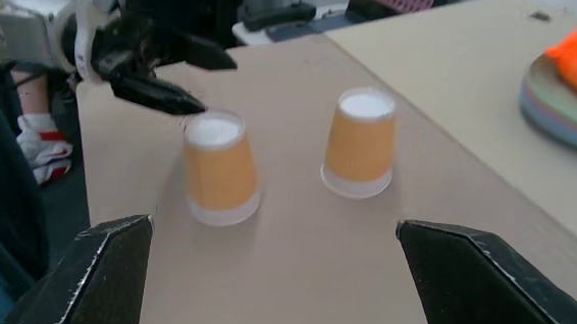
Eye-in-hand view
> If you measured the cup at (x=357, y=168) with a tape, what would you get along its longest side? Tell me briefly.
10.3 cm.
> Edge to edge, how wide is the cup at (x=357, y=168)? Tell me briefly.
5.8 cm or so.
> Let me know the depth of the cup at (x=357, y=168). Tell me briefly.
That's 37.8 cm.
